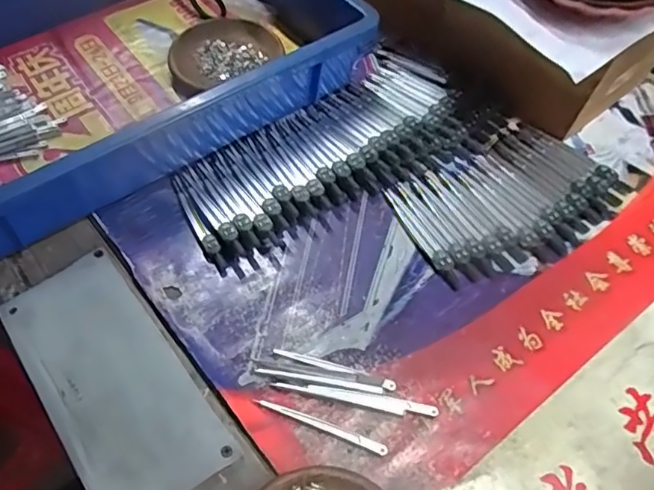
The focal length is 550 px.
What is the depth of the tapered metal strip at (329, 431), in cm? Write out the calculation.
Edge pixels: (257, 399), (388, 453)
Real span ≈ 9.7 cm
Span in pixels = sqrt((388 - 257)^2 + (453 - 399)^2) = 142 px
Depth = focal length * real span / span in pixels = 550 * 9.7 / 142 = 37.6 cm
